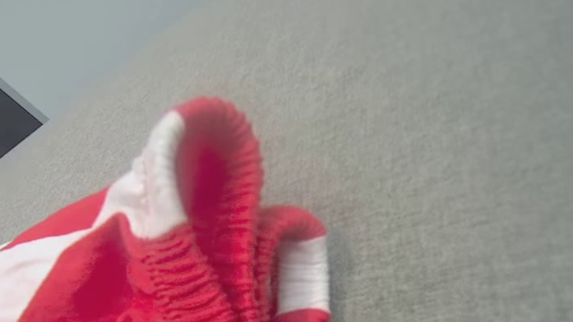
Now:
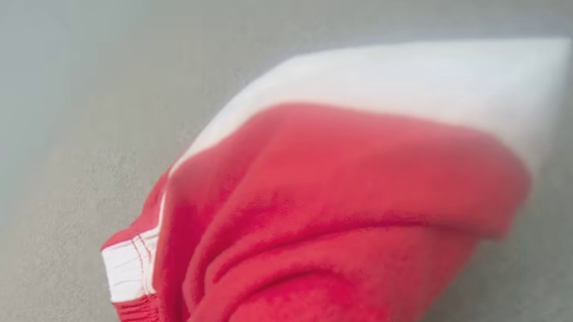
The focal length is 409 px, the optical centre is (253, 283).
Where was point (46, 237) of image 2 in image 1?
[120, 169]
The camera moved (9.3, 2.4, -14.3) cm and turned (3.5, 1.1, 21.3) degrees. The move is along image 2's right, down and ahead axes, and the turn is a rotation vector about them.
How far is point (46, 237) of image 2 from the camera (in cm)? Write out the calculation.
Same point in image 1: (120, 169)
Lens distortion: small
Without the rotation = (120, 169) rotated by (-3.5, -1.1, -21.3) degrees = (85, 251)
Shift in x = 85 - 46 = 39 px
Pixels from centre = 85 - 253 = -168 px
Depth = (focal length * move right - pixels from centre * move ahead) / shift = (409 * 9.3 - (-168) * (-14.3)) / 39 = (3803.7 - 2402.4) / 39 = 1401.3 / 39 = 35.9 cm
